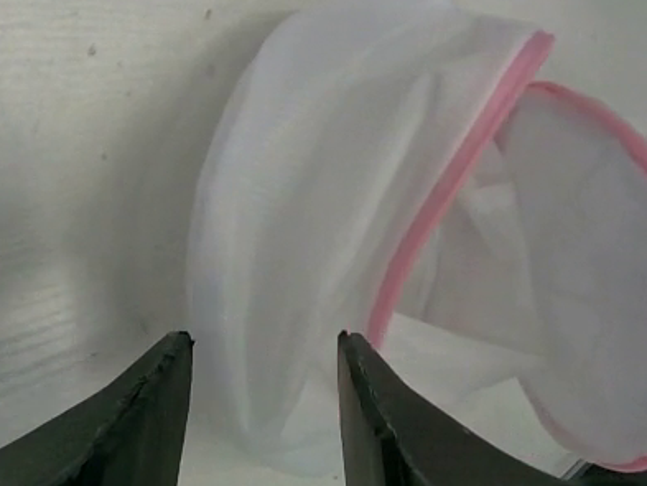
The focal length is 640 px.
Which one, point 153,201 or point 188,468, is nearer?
point 153,201

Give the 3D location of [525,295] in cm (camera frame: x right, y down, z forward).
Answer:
(7.7, 2.0, 24.5)

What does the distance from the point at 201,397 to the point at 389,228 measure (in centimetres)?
9.5

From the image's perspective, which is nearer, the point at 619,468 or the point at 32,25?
the point at 32,25

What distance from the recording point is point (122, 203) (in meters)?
0.20

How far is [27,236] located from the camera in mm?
177

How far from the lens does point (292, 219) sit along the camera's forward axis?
18.8 centimetres

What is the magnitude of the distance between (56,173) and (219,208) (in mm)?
49

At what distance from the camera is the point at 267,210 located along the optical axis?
0.19 metres

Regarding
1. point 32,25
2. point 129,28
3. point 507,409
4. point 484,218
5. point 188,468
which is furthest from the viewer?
point 507,409

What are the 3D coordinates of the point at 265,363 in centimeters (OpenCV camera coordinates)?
(-1.7, 3.5, 18.7)

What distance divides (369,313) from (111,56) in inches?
4.26

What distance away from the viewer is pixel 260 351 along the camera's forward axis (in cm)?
18.7

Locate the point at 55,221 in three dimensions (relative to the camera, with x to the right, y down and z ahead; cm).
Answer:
(-7.7, -0.6, 18.2)

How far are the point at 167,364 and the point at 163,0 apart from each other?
13.0 centimetres

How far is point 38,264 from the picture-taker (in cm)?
18.1

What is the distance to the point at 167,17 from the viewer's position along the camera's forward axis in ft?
0.66

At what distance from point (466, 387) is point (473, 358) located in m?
0.01

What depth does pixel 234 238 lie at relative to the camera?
181 mm

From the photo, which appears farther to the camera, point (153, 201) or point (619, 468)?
point (619, 468)

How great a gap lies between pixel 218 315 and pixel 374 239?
0.05 metres

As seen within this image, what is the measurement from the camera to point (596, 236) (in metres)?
0.22

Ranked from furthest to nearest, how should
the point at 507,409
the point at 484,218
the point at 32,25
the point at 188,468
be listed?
the point at 507,409 → the point at 484,218 → the point at 188,468 → the point at 32,25
